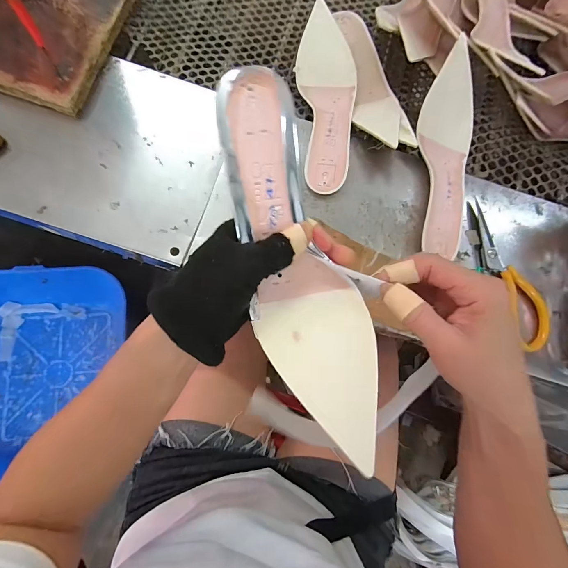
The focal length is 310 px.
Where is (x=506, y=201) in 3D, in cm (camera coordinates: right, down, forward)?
(29.3, -10.7, 41.0)

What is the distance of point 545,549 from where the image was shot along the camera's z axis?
212mm

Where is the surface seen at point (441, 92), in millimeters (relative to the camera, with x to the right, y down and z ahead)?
(193, -234, 389)

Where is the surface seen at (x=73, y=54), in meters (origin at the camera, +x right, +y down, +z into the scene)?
(-0.253, -0.275, 0.378)

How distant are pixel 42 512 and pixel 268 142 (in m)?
0.308

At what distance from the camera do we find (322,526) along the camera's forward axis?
12.71 inches

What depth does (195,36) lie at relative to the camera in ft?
1.485

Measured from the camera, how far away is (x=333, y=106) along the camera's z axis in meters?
0.417

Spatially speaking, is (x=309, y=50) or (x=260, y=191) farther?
(x=309, y=50)

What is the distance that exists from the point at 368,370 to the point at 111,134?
404 mm

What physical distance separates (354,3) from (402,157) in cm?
28.3

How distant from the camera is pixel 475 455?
0.227 metres

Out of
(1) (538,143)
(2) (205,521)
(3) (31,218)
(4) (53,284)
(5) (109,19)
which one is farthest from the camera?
(4) (53,284)

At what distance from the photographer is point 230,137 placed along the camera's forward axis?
0.211 m

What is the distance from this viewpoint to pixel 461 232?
1.272ft

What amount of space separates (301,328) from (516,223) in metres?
0.368

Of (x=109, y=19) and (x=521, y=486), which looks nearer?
(x=521, y=486)

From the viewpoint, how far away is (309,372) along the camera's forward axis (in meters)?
0.208

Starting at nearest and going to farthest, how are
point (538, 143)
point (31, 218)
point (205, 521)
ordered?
1. point (205, 521)
2. point (31, 218)
3. point (538, 143)

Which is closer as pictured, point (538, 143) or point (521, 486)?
point (521, 486)

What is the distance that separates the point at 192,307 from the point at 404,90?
0.471 m

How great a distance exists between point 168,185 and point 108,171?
2.97 inches

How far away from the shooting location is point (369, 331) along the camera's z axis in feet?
0.697
